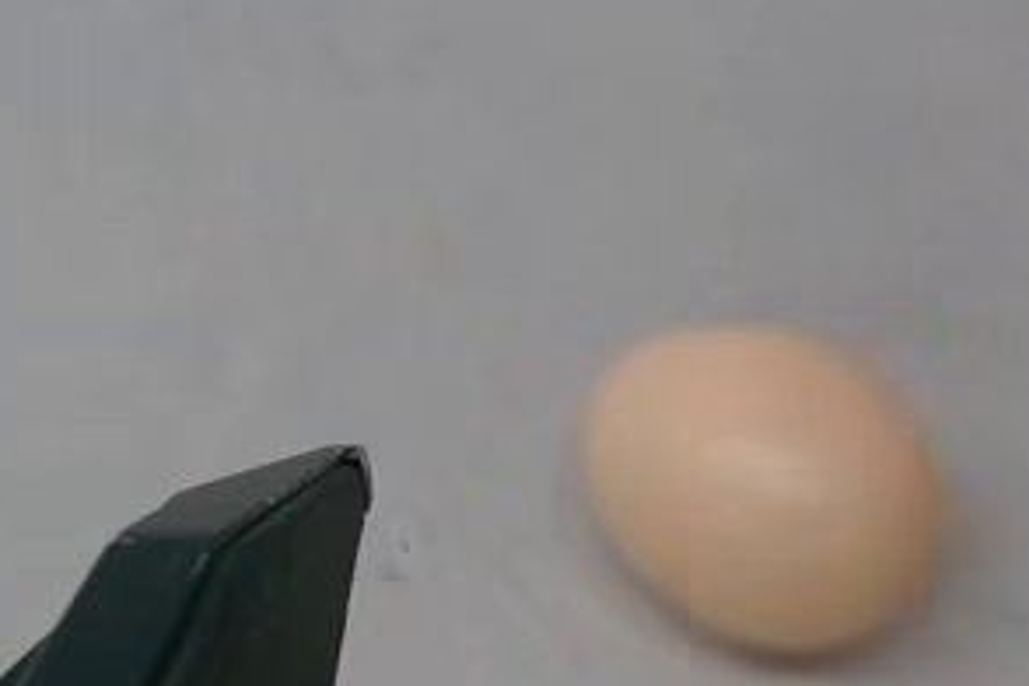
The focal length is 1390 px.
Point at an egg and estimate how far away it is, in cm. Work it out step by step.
Position in the image: (764, 481)
Endpoints: (589, 493), (943, 493)
Apparent size = 943 − 589 = 354 px
Physical size ≈ 4.5 cm
Depth = focal length × physical size / apparent size = 1390 × 4.5 / 354 = 17.7 cm
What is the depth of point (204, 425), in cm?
20.6
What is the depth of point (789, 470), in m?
0.164
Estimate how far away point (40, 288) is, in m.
0.223
